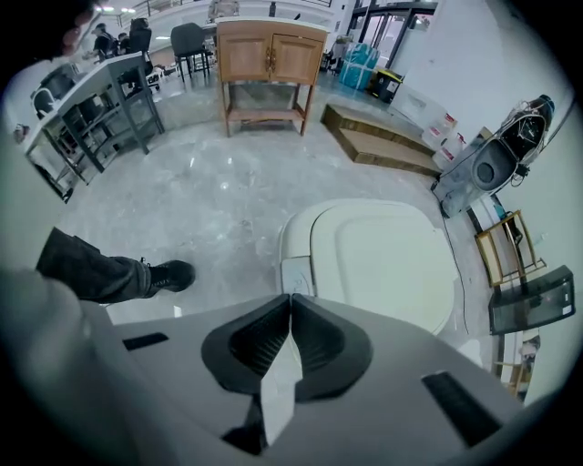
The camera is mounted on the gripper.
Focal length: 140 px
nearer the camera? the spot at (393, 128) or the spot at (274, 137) spot at (274, 137)
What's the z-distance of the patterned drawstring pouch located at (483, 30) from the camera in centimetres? No patterned drawstring pouch in view
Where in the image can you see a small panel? (296, 272)
